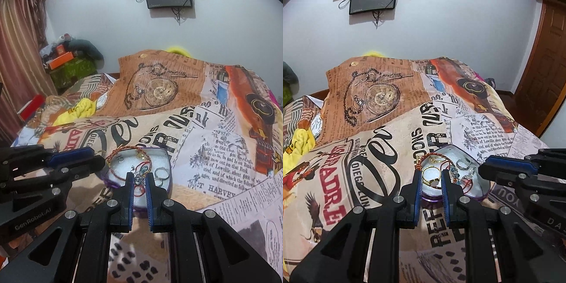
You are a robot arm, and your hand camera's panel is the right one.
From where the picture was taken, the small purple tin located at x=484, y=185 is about 15.6 centimeters away.
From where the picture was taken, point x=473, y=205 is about 7.1 centimeters away.
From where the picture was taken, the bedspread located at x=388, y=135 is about 26.9 centimeters away.
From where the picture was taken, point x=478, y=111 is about 45.9 centimeters away.
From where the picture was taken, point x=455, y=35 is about 103.1 centimeters away.
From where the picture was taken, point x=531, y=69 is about 127.0 centimeters away.
